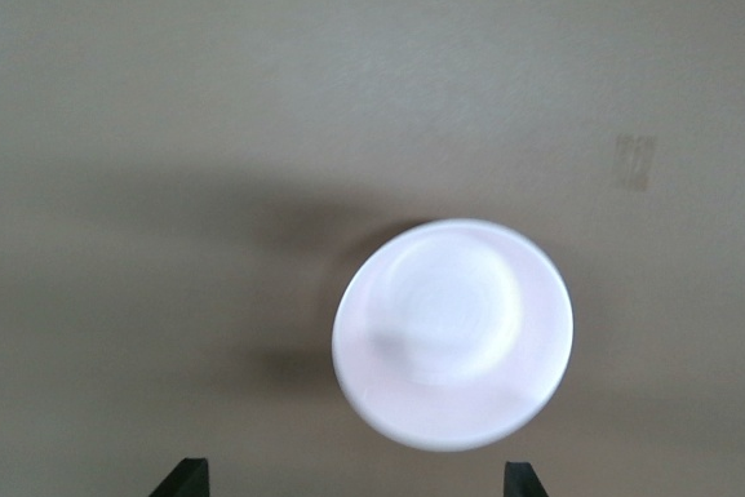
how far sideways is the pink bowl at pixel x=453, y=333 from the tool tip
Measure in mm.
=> 47 mm right.
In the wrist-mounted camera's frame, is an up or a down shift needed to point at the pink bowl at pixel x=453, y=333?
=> Up.
